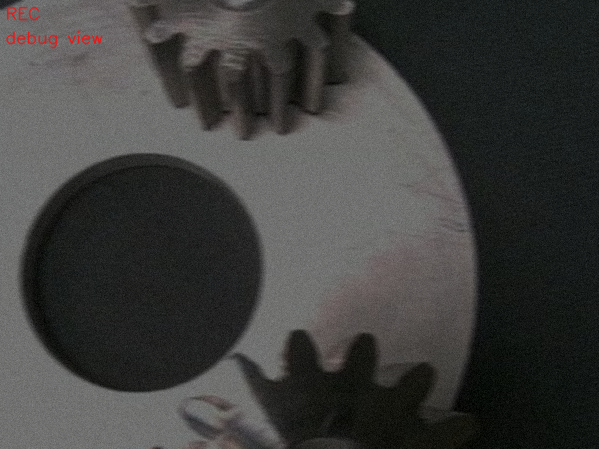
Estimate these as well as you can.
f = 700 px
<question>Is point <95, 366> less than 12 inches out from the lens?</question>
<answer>yep</answer>
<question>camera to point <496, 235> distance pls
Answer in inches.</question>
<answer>6.0</answer>
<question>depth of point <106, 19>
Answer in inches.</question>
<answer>6.0</answer>
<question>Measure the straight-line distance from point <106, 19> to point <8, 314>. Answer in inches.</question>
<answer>2.6</answer>
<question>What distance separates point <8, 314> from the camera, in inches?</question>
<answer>5.4</answer>
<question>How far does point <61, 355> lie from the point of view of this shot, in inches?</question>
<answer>5.6</answer>
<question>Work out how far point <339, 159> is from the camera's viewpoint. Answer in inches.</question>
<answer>5.8</answer>
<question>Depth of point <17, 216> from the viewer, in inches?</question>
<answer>5.6</answer>
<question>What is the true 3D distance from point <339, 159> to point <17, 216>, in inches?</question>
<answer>2.7</answer>
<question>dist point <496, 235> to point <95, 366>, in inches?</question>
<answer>3.5</answer>
